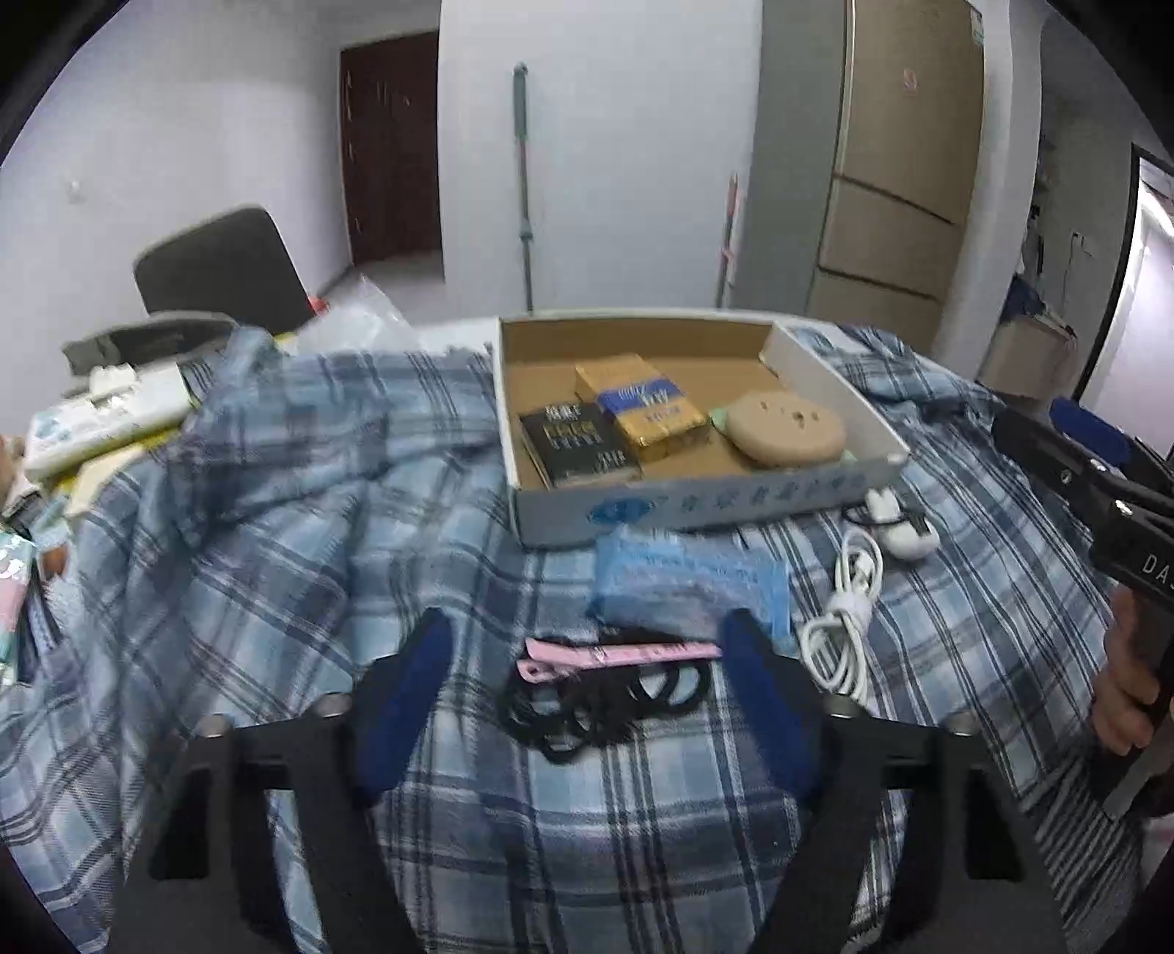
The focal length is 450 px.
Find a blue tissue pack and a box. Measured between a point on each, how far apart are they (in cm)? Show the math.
Blue tissue pack: pixel (662, 581), depth ≈ 17.5 cm
Box: pixel (719, 356), depth ≈ 36.8 cm
Offset across the image ≈ 17.7 cm
Depth offset = 36.8 - 17.5 = 19.3 cm
Total distance = √(offset across the image² + depth offset²) = √(17.7² + 19.3²) = 26.2 cm
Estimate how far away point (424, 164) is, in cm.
280.1
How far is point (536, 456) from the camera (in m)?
0.244
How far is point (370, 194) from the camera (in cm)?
288.7
